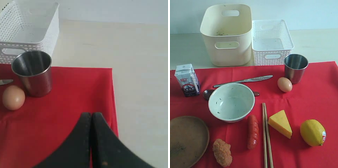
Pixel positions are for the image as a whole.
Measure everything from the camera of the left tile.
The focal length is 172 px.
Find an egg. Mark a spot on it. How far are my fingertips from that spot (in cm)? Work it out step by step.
Where the fingertips would meet: at (89, 123), depth ~ 12.0 cm
Egg: at (13, 98), depth ~ 33.8 cm
Forward = object depth - fingertip depth = 33.8 - 12.0 = 21.8 cm
Right of the fingertips ~ -14.9 cm
Down from the fingertips ~ 1.0 cm
Straight-line distance = sqrt(forward**2 + right**2 + down**2) = sqrt(21.8**2 + (-14.9)**2 + 1.0**2) = 26.4 cm
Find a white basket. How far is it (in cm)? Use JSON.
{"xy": [23, 28], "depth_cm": 57.1}
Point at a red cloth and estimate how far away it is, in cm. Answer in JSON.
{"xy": [66, 101], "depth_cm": 37.4}
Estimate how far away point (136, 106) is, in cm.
37.6
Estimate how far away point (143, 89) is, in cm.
41.0
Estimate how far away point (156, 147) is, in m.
0.317
